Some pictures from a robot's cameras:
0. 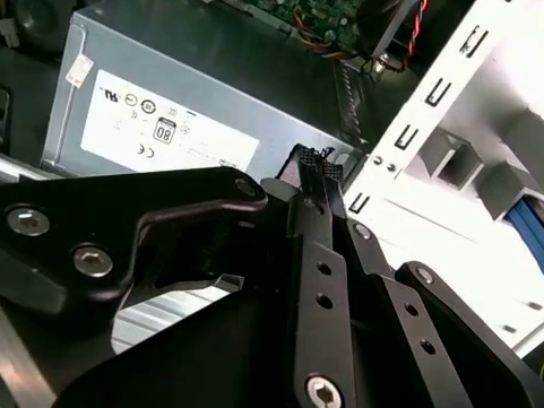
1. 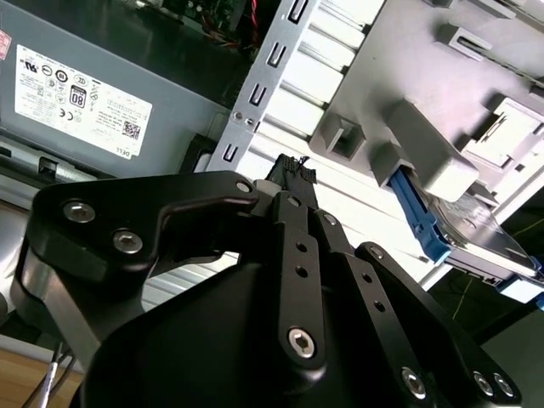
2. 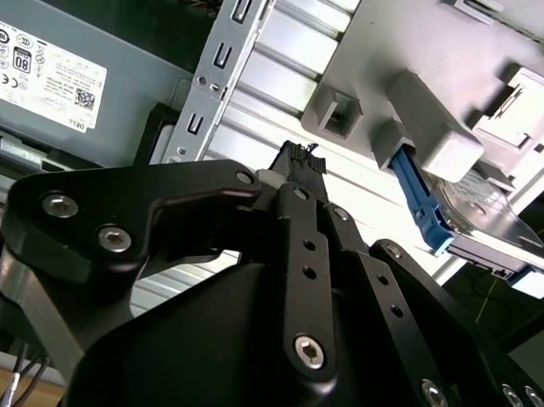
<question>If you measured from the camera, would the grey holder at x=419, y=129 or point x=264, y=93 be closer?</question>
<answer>The grey holder at x=419, y=129.</answer>
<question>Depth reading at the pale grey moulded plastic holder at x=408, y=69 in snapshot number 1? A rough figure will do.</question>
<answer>0.32 metres.</answer>
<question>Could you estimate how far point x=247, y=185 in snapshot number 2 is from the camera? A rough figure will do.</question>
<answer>0.11 metres.</answer>
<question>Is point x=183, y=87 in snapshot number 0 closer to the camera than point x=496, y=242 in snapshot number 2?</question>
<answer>Yes.</answer>
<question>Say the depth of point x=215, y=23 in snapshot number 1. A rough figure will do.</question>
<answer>0.30 metres.</answer>
